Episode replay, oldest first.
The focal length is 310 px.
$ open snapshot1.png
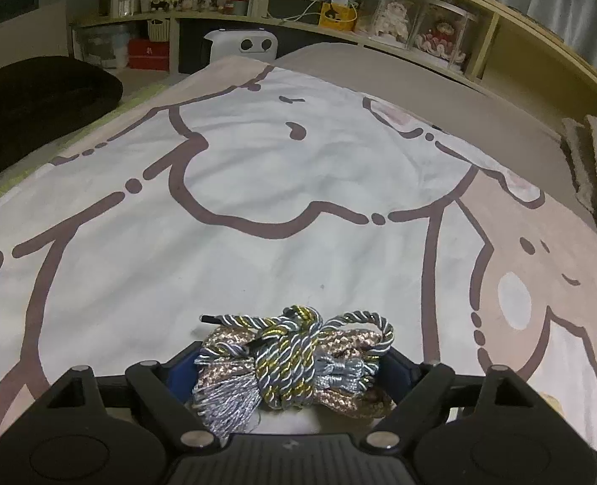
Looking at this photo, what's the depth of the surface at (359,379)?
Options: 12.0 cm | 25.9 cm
12.0 cm

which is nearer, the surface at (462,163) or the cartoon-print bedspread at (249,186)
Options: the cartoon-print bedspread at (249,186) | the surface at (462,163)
the cartoon-print bedspread at (249,186)

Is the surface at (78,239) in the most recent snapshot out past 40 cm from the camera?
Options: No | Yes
No

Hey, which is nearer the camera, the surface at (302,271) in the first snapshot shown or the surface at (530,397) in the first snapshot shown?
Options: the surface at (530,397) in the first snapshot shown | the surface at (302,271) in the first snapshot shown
the surface at (530,397) in the first snapshot shown

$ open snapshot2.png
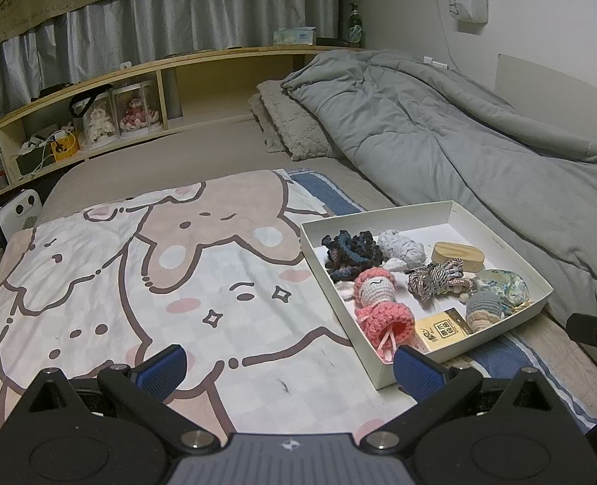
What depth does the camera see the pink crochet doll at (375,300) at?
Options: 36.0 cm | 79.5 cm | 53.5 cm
36.0 cm

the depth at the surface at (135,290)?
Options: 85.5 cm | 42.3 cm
42.3 cm

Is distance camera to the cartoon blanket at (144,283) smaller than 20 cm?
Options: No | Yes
No

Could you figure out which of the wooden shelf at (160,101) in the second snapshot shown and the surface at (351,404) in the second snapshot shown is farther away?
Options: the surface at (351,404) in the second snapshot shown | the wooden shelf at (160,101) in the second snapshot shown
the wooden shelf at (160,101) in the second snapshot shown

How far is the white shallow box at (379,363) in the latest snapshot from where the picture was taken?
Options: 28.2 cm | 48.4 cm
28.2 cm

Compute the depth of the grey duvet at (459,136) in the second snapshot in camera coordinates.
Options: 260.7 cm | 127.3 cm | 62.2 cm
62.2 cm

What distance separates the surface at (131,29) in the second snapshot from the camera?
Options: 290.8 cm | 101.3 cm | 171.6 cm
101.3 cm

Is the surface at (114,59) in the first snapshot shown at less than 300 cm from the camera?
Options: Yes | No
Yes

